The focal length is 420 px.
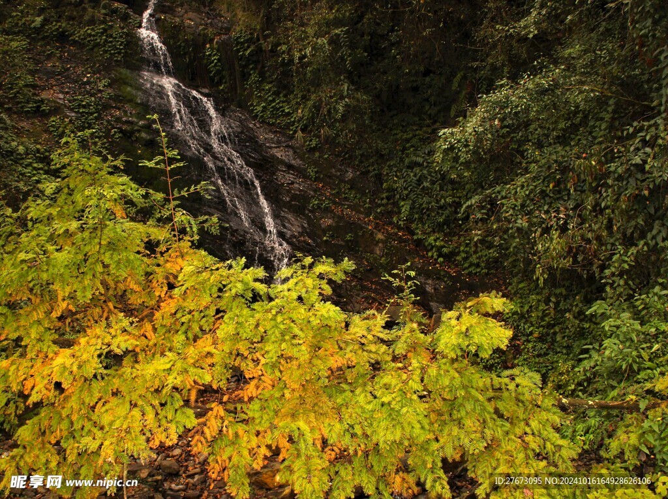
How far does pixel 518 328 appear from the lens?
29.7ft

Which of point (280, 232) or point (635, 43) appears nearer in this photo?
point (635, 43)

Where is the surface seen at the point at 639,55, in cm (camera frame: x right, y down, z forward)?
(465, -294, 639)

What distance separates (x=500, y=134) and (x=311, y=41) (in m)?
6.21

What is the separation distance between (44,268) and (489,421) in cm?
328

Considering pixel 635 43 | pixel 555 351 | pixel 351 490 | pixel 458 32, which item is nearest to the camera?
pixel 351 490

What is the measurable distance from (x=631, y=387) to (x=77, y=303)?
18.7 ft

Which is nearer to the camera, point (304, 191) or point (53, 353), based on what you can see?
point (53, 353)

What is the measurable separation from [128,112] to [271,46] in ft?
18.7

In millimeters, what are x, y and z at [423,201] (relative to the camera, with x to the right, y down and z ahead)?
(2547, -1371, 12016)

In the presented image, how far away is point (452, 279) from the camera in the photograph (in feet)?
35.3

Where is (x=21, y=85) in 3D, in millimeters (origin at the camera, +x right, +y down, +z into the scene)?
(-8713, -4580, 11727)

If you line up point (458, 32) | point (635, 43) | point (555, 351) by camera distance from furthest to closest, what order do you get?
point (458, 32) > point (555, 351) > point (635, 43)

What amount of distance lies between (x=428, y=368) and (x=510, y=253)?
300 inches

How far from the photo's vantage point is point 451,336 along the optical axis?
8.95 ft

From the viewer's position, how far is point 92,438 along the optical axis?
2.91m

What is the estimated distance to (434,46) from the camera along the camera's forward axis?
12.6 meters

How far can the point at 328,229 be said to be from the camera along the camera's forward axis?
38.6 ft

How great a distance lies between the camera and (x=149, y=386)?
2.74 meters

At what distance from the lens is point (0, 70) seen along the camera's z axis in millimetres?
11898

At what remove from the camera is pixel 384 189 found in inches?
500

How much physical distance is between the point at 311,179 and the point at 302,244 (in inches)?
100

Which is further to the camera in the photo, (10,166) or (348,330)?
(10,166)
